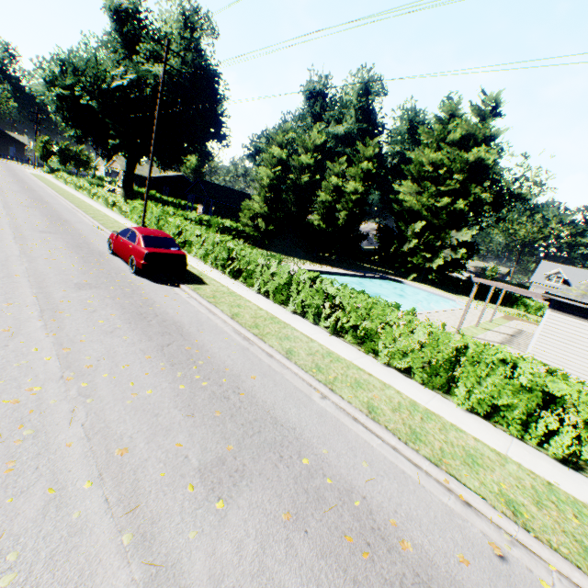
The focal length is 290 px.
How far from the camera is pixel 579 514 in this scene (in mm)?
5004

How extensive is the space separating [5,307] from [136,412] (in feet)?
15.8

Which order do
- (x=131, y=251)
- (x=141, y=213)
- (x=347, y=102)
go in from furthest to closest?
(x=347, y=102) > (x=141, y=213) > (x=131, y=251)

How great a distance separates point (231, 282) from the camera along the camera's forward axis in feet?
45.6

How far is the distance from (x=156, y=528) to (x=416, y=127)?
226 ft

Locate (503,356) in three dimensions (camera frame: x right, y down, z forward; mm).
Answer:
(5046, 1491, 7066)

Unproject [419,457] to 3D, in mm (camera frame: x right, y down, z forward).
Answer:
(2269, 2968, 5320)

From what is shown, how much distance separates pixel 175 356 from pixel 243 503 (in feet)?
12.2

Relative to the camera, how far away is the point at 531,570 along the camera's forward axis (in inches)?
154

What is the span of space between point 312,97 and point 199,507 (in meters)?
53.7

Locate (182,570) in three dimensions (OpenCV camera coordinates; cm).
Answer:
(-111, 274, 292)

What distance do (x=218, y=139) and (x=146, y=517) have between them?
5394 centimetres

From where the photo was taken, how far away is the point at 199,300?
10.5 m

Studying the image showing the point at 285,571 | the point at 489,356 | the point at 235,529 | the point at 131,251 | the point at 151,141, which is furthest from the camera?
the point at 151,141

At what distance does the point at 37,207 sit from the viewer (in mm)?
20188

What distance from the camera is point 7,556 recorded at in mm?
2678

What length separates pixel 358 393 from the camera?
22.9 feet

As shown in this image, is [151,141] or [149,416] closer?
[149,416]

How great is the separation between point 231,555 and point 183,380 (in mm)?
3292

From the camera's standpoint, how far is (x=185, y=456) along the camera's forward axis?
419cm

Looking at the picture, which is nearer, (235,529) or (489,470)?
(235,529)

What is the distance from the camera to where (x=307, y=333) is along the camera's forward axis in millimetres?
9945

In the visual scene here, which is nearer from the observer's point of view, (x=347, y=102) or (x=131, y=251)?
(x=131, y=251)
